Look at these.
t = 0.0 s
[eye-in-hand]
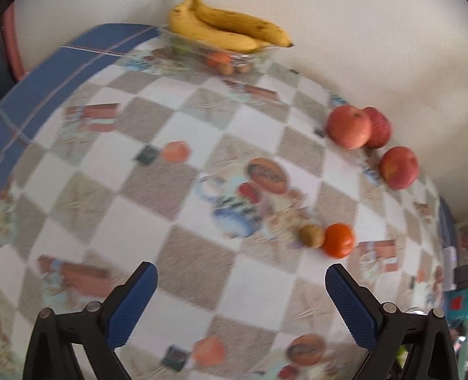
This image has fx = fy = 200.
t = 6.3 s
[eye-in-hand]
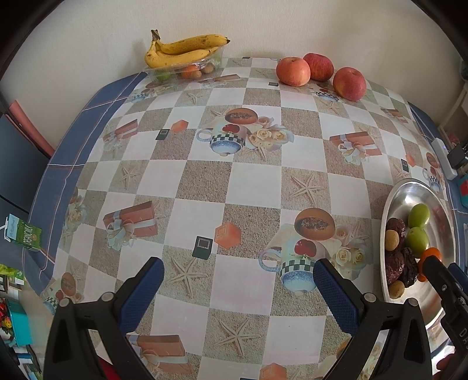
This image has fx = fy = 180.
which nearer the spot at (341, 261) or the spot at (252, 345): The spot at (252, 345)
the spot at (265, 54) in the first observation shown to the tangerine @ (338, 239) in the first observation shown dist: 0.290 meters
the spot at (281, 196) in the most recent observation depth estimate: 0.211 meters
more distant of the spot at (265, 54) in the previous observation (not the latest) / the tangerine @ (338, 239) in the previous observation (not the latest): The spot at (265, 54) in the previous observation (not the latest)
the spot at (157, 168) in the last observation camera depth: 0.240 meters
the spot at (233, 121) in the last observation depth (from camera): 0.262 meters
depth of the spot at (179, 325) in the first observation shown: 0.140 meters
